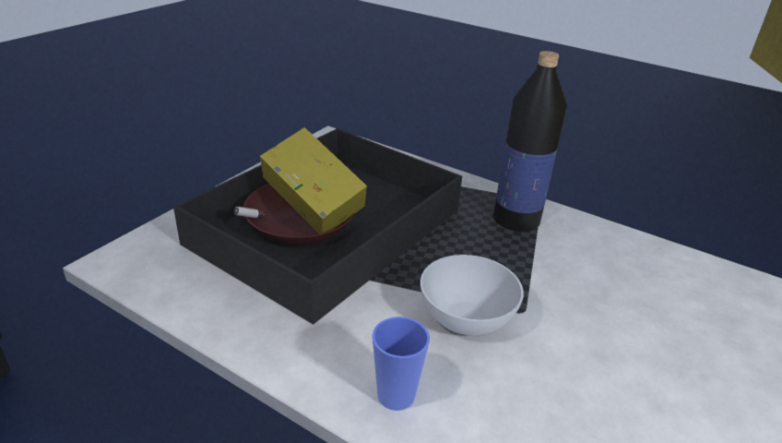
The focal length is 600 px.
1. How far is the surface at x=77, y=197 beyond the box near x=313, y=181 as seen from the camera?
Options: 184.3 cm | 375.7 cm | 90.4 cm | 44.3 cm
184.3 cm
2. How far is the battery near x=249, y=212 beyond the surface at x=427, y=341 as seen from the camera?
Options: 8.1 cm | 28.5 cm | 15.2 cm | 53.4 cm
28.5 cm
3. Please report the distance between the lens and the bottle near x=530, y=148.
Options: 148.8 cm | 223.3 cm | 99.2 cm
99.2 cm
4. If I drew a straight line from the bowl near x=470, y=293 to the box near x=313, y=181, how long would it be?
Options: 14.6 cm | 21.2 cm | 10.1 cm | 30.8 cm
30.8 cm
